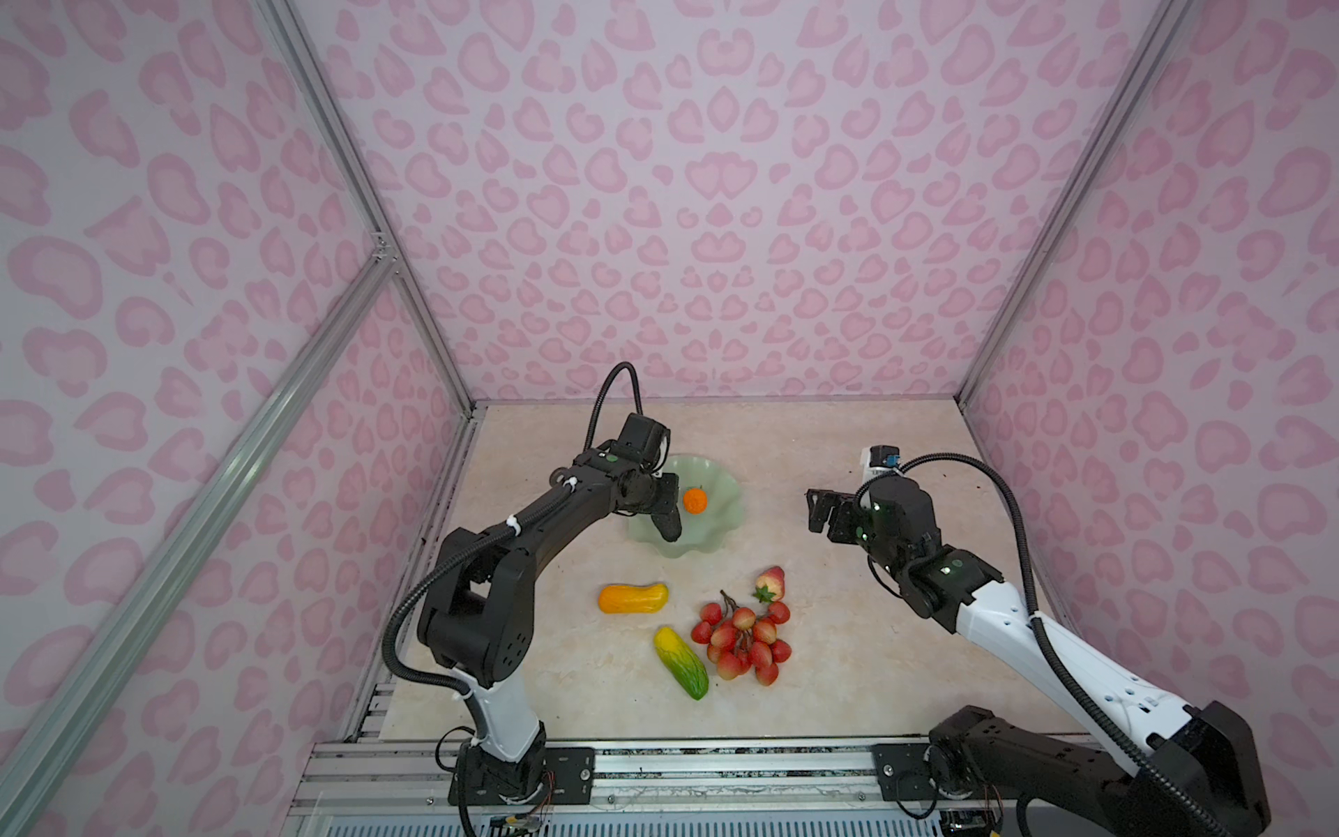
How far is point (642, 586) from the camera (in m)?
0.920
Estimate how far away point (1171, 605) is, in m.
0.761
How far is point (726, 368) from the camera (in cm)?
120.7
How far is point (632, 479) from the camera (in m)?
0.674
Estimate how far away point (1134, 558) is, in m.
0.823
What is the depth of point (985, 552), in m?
0.981
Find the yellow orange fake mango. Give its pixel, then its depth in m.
(650, 598), 0.888 m
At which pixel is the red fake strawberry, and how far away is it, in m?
(770, 584), 0.888 m
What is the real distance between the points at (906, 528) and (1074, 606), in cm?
59.7
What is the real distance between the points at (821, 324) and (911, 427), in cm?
32.7
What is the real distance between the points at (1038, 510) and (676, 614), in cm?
74.4
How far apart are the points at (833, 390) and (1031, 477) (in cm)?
44.6
